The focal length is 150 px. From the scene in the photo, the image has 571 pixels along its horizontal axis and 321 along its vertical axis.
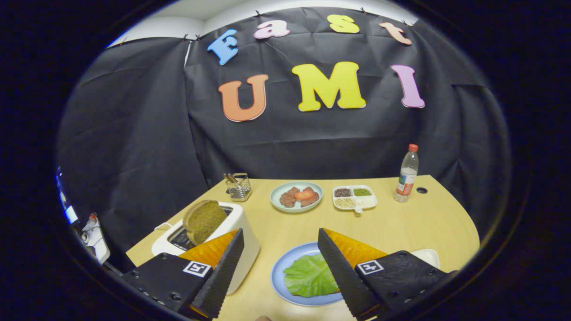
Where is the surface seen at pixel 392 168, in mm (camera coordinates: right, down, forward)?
(616, 46, 727)

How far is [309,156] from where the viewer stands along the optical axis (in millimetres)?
820

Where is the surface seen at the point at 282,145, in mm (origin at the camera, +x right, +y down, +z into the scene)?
(-17, -97, 833)

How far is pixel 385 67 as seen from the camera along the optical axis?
0.556 metres

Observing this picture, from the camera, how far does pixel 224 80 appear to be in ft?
2.585

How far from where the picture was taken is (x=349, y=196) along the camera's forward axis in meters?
0.511

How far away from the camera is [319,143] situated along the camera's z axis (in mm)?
788

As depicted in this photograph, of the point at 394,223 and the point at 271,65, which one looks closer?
the point at 394,223

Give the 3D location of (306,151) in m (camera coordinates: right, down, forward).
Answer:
(0.110, -0.054, 0.815)

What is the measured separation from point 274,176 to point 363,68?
89.7 cm

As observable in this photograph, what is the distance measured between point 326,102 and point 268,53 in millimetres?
499

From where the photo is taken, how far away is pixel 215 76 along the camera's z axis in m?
0.788

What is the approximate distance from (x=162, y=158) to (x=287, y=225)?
835 millimetres

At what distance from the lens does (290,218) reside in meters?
0.460

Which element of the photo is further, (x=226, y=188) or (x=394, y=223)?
(x=226, y=188)

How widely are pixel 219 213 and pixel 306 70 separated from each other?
32.84 inches

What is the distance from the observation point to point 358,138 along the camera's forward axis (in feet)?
2.398

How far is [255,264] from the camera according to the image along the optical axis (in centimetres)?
28.2

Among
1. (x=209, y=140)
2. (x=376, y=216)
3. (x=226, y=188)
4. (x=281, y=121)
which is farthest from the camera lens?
(x=209, y=140)

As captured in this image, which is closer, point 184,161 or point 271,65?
point 271,65

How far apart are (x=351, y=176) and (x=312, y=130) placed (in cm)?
35.9

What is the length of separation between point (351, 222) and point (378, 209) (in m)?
0.119

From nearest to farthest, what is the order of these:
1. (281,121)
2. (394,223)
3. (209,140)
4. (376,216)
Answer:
(394,223) < (376,216) < (281,121) < (209,140)
